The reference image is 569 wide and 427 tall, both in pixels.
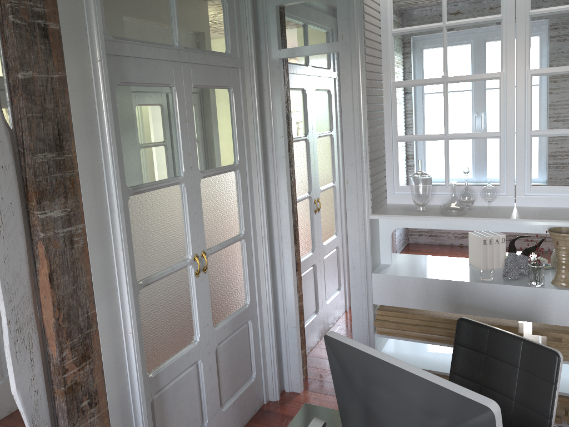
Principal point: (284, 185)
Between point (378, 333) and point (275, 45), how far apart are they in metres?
1.81

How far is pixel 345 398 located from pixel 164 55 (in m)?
1.64

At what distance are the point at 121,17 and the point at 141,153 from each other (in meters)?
0.57

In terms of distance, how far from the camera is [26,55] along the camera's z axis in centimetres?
159

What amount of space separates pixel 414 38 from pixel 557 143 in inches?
38.6

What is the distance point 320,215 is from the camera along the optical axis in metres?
3.93

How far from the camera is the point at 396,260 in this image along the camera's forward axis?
10.1 ft

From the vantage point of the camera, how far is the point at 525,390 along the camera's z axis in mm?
1805

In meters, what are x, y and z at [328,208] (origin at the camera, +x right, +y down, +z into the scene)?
(0.37, 0.19, 4.13)

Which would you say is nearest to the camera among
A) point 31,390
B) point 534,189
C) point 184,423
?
point 31,390

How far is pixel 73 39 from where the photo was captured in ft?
5.74

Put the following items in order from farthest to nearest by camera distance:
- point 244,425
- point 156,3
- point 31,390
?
point 244,425 > point 156,3 > point 31,390

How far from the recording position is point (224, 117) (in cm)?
272

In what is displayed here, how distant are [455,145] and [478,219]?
0.53 meters

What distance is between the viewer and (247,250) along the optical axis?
9.60ft

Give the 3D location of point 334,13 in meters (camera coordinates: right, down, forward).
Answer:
(0.28, -0.97, 2.77)

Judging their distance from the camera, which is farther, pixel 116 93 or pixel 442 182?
pixel 442 182

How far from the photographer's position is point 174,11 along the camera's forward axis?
2.32m

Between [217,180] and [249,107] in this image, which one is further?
[249,107]

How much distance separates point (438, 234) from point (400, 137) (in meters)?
3.76

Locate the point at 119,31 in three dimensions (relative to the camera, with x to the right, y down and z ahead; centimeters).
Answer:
(-68, -63, 203)

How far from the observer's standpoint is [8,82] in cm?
159

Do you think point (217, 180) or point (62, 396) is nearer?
point (62, 396)
